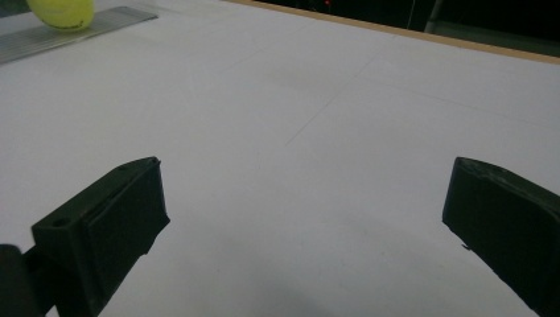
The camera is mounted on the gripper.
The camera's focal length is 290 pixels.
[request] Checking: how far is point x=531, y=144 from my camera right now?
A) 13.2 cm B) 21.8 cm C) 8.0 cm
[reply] B
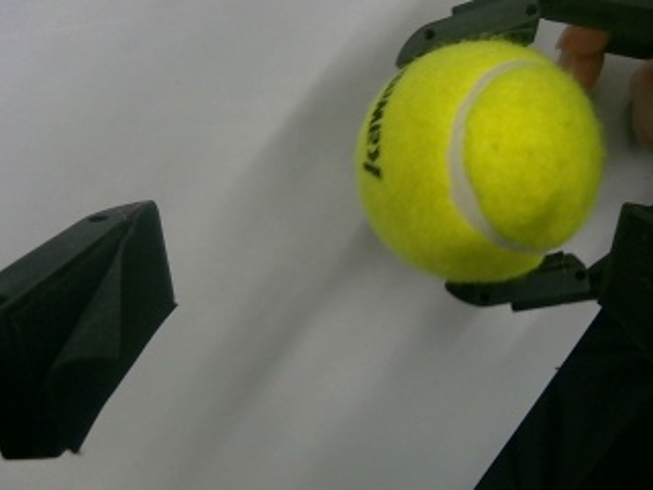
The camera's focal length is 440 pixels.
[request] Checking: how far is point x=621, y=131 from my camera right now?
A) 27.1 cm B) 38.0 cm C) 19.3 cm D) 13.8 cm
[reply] C
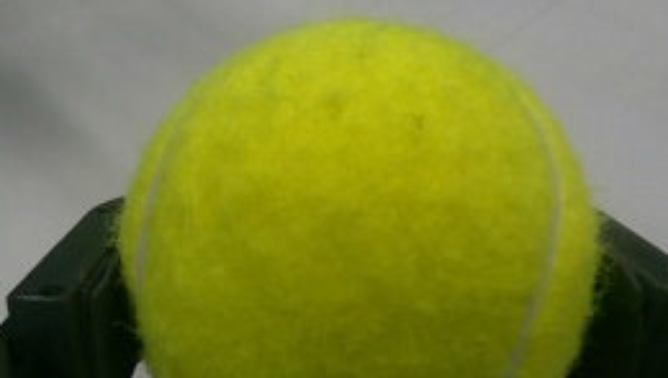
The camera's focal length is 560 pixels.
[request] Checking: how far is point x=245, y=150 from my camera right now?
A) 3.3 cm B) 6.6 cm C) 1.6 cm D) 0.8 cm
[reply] B
